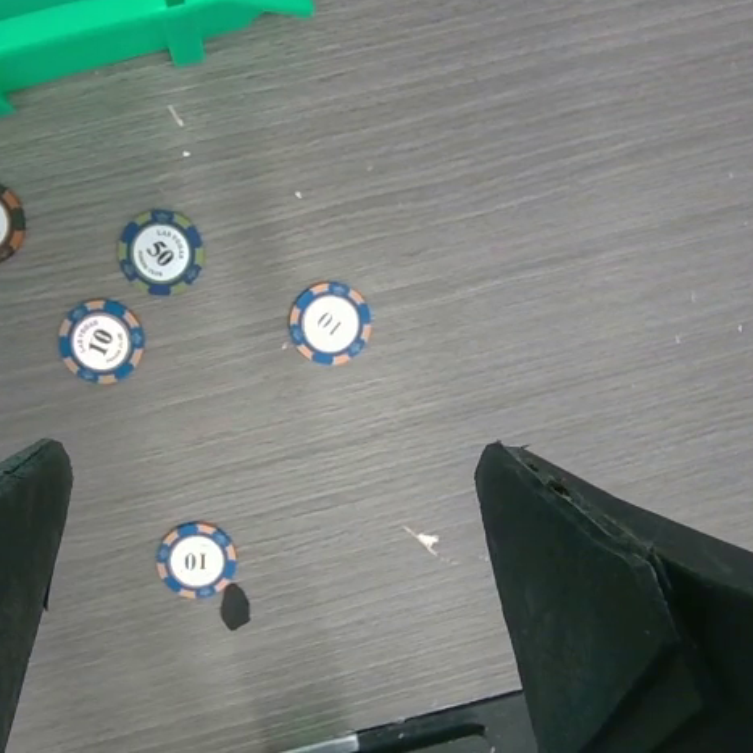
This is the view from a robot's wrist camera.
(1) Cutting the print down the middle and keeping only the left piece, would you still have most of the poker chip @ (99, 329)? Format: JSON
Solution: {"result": "yes"}
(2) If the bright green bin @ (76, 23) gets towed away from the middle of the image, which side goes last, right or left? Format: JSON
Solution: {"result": "right"}
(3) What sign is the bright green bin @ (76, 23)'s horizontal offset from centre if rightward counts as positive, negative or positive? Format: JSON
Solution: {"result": "negative"}
